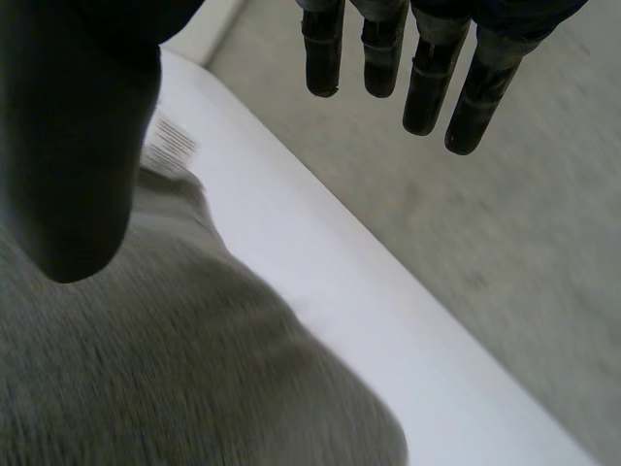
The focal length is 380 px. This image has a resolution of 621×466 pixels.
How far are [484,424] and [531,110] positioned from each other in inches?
18.17

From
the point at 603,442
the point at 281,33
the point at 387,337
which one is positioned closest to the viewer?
the point at 387,337

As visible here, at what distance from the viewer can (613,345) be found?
1.761 ft

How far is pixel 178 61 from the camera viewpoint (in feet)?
2.62

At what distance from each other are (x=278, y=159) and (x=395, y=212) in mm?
233

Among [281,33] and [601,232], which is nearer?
[601,232]

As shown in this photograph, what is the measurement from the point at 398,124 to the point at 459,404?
476 millimetres

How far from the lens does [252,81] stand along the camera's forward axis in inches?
34.08

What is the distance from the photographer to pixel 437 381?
16.40 inches

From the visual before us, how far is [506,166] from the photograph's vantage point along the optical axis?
60.6cm

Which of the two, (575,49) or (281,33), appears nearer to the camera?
(575,49)

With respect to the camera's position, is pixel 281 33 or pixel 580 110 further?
pixel 281 33

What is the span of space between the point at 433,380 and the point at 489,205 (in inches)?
13.00

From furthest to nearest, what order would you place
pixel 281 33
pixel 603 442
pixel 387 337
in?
pixel 281 33 > pixel 603 442 > pixel 387 337

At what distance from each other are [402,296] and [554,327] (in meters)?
0.24

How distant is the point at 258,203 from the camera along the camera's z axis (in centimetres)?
48.6

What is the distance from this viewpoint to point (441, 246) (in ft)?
2.16

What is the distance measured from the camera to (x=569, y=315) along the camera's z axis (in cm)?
56.4

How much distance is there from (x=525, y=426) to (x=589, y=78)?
19.36 inches

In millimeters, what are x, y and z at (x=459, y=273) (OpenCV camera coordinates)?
(256, 73, 642)

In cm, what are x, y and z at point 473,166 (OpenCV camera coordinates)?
(27.6, -10.5, 63.0)

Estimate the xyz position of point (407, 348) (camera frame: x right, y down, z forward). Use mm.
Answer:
(113, 134, 433)

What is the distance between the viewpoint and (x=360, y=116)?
73.3 centimetres
